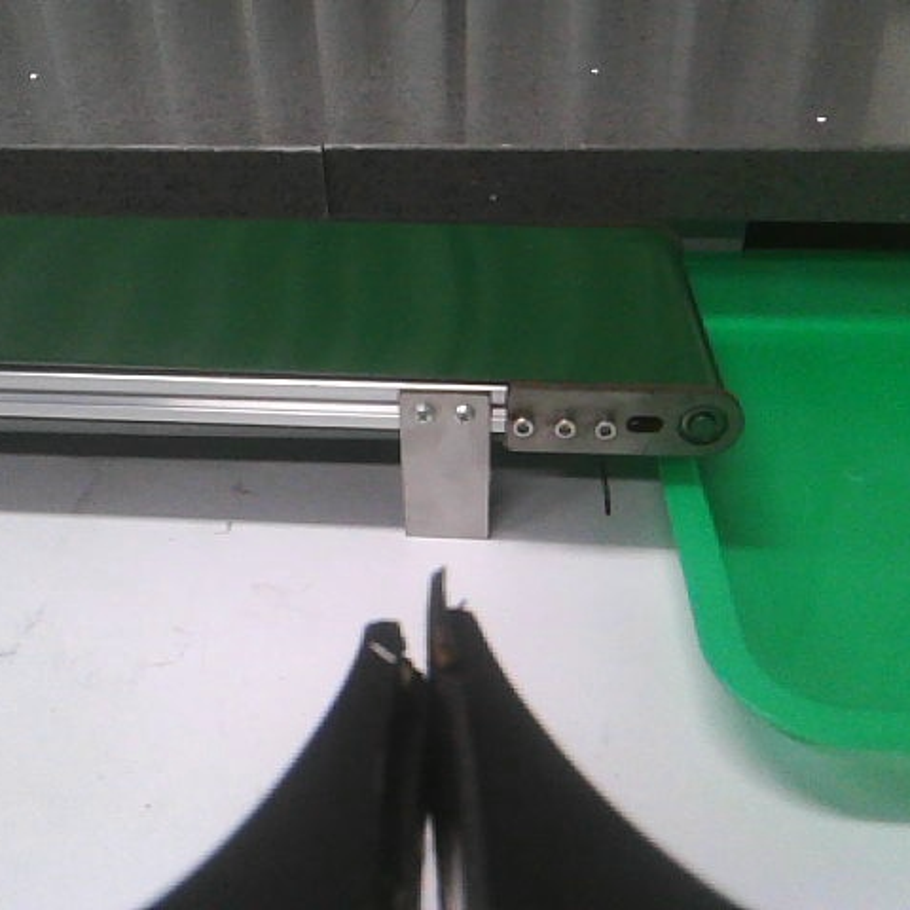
**Need the left-right offset of the green bin seen at column 869, row 550 wrt the fingertips. Roughly is fine.**
It comes to 17 cm right.

**How far does the camera sit from the green bin seen at column 869, row 550? Roughly is fine.**
The camera is 35 cm from the green bin seen at column 869, row 550.

